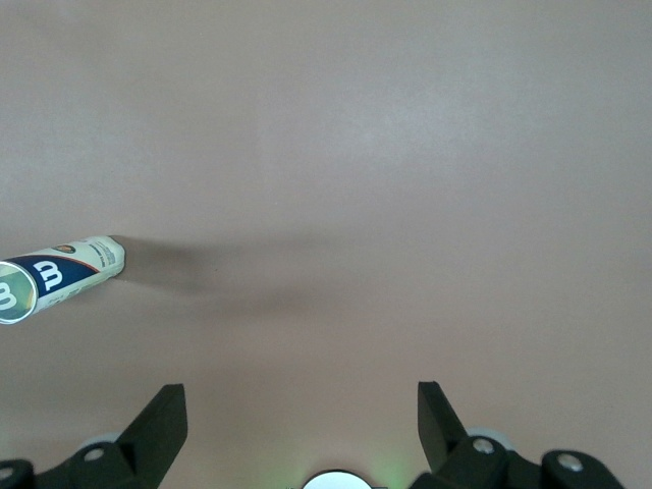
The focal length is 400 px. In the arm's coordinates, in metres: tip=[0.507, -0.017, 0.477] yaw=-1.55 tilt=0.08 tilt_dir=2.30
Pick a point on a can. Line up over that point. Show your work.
Can: at (39, 279)
Going straight down, the gripper lands at: (337, 232)
Error right in the picture ≈ -0.350 m
Error up in the picture ≈ -0.026 m
Picture right, in the arm's axes = (cos(yaw), sin(yaw)) = (cos(-1.55), sin(-1.55)) = (0.021, -1.000)
Picture up, in the arm's axes = (-sin(yaw), cos(yaw)) = (1.000, 0.021)
Move = error right * picture right + error up * picture up = -0.350 * (0.021, -1.000) + (-0.026) * (1.000, 0.021) = (-0.033, 0.349) m
New position = tip + move = (0.507, -0.017) + (-0.033, 0.349) = (0.474, 0.332) m
Distance to move = sqrt((-0.033)^2 + 0.349^2) = 0.351 m
Lined up before moving (within 0.02 m)? 0.351 >= 0.02, so no
